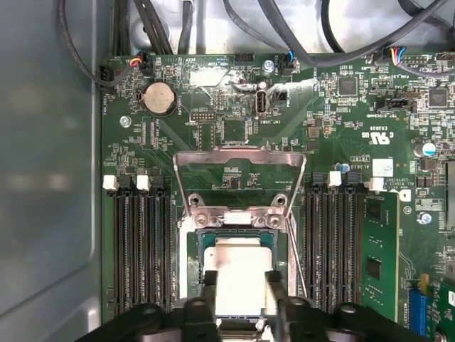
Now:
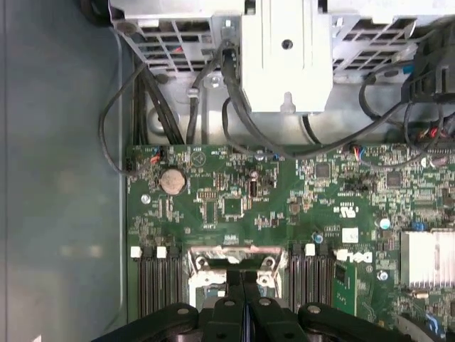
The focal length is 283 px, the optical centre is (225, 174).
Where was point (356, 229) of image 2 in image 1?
[390, 159]
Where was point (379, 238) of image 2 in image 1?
[419, 171]
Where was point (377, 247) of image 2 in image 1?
[417, 182]
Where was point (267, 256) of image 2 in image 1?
[278, 192]
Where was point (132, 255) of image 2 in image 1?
[106, 186]
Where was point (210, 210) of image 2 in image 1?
[206, 135]
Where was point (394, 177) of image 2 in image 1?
[438, 94]
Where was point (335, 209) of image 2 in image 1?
[363, 135]
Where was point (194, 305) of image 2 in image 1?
[185, 255]
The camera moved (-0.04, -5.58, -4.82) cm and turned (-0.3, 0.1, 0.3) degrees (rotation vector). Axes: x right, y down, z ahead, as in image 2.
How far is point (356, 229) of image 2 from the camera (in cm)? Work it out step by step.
Match in image 1: (390, 159)
Lens distortion: small
With the camera's turn undone = (390, 159) rotated by (0.3, -0.1, -0.3) degrees = (389, 157)
Shift in y = 157 - 229 = -72 px
Pixels from centre = 157 - 174 = -17 px
Depth = (focal length * move down - pixels from centre * move ahead) / shift = (283 * (-5.58) - (-17) * (-4.82)) / (-72) = (-1579.14 - 81.94) / (-72) = -1661.08 / (-72) = 23.1 cm
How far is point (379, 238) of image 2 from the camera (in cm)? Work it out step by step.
Match in image 1: (419, 171)
Lens distortion: small
With the camera's turn undone = (419, 171) rotated by (0.3, -0.1, -0.3) degrees = (418, 169)
Shift in y = 169 - 238 = -69 px
Pixels from centre = 169 - 174 = -5 px
Depth = (focal length * move down - pixels from centre * move ahead) / shift = (283 * (-5.58) - (-5) * (-4.82)) / (-69) = (-1579.14 - 24.1) / (-69) = -1603.24 / (-69) = 23.2 cm
